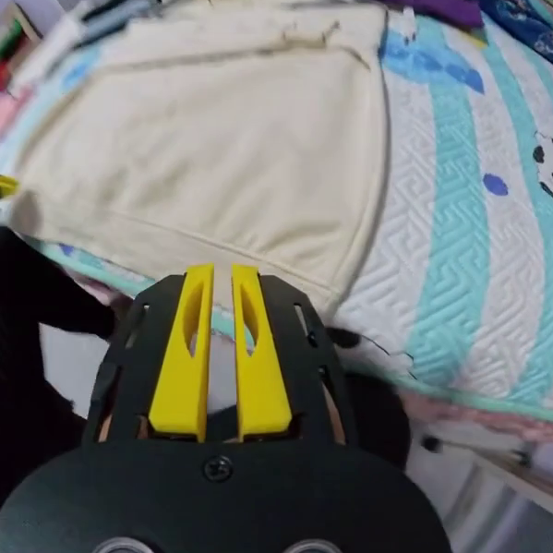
What is the distance between the camera and the spot at pixel [222, 106]?
A) 502 mm B) 286 mm
B) 286 mm
What is the distance between the camera and the spot at pixel [57, 98]?
A) 84 mm B) 236 mm C) 141 mm D) 395 mm
D) 395 mm
What is the distance between the camera and the spot at pixel [198, 189]?
A) 255 mm B) 123 mm C) 529 mm D) 59 mm
A) 255 mm
What is the distance between the camera and the spot at pixel [246, 75]?
A) 296 mm B) 212 mm
A) 296 mm
What is the distance between the camera and the spot at pixel [101, 52]?
A) 3233 mm B) 1652 mm C) 844 mm D) 432 mm
D) 432 mm
What is the distance between the camera and the spot at pixel [122, 96]?
A) 3406 mm B) 726 mm C) 1572 mm D) 335 mm
D) 335 mm
Give me the range from the camera to the spot at pixel [195, 46].
A) 336 mm B) 215 mm C) 526 mm D) 823 mm
A) 336 mm
I need the actual distance from the spot at pixel [195, 46] to the spot at pixel [222, 106], not the on-screen one.
A) 204 mm B) 127 mm
A) 204 mm
